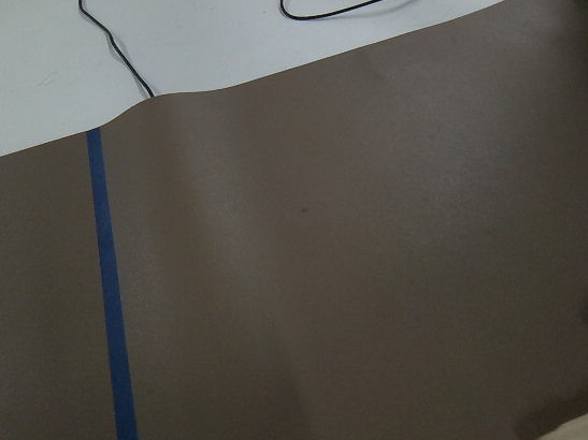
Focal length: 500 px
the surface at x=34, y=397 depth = 26.1 centimetres.
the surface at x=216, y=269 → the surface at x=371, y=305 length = 8.9 centimetres.
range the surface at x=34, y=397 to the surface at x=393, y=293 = 19.6 centimetres.
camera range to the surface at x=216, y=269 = 28.6 centimetres.
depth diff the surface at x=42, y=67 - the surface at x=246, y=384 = 29.4 centimetres.
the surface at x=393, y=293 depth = 26.7 centimetres.
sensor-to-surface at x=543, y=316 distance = 25.3 centimetres.
